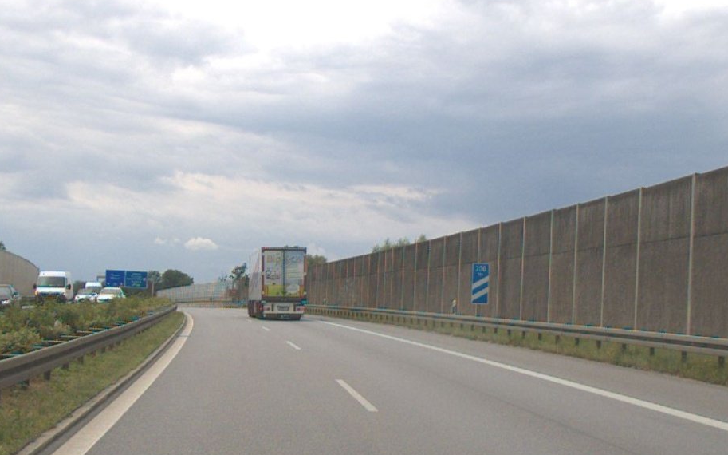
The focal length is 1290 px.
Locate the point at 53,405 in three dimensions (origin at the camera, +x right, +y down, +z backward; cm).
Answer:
(-370, 201, -1506)

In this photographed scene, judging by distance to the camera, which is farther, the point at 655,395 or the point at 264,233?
the point at 264,233

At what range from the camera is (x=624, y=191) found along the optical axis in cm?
3653

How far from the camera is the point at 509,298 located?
49886 mm

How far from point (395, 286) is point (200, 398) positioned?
60.0 metres

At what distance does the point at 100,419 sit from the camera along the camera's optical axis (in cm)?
1519

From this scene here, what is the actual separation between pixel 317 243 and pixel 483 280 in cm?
2374

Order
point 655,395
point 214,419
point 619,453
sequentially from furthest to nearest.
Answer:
point 655,395 → point 214,419 → point 619,453

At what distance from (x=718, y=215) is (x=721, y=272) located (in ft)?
4.11

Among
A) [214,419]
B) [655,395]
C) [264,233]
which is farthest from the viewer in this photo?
[264,233]

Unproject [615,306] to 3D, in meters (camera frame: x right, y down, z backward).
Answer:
(7.10, 2.14, -36.86)

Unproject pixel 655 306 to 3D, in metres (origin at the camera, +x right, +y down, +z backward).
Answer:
(7.48, 1.93, -33.56)

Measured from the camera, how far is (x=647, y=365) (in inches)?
1091

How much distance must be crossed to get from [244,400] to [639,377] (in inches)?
345

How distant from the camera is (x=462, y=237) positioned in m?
59.9

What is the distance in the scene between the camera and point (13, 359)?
14628 millimetres

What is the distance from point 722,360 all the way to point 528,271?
22.8m

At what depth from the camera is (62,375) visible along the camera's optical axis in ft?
63.9

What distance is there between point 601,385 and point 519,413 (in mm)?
5283

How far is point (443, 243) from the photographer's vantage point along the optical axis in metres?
64.2

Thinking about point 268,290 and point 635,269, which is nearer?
point 635,269

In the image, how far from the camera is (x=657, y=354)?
2768 centimetres
